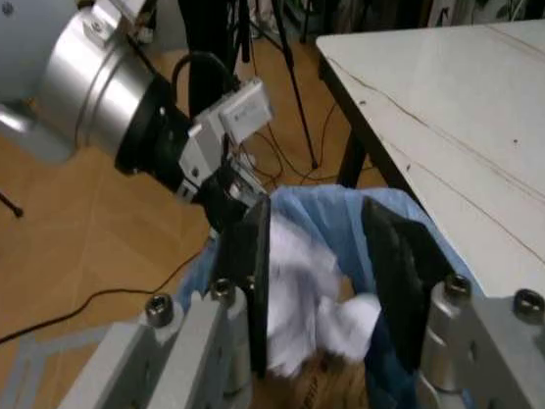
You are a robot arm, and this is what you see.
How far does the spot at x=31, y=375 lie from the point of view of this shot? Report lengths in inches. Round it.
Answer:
roughly 41 in
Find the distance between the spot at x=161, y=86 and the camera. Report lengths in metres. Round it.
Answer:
roughly 0.25 m
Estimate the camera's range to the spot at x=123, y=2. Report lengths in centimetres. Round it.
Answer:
roughly 23 cm
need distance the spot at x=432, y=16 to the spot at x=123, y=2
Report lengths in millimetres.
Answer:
roughly 3123 mm
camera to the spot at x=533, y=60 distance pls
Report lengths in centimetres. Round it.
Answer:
roughly 59 cm
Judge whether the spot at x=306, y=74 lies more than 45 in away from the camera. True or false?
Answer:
true
